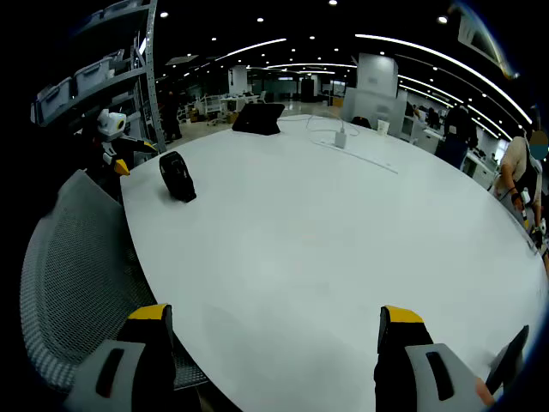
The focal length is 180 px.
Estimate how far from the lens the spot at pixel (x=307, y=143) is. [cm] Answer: 52.6 cm
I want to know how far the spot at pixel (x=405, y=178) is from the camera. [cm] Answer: 39.0 cm
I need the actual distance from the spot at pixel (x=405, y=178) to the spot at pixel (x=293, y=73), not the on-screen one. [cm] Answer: 583.6 cm
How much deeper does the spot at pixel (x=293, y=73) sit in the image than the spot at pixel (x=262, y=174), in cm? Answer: 391.3 cm
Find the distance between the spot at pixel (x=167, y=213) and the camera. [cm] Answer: 29.2 cm
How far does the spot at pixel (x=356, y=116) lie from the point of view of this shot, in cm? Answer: 101.5 cm
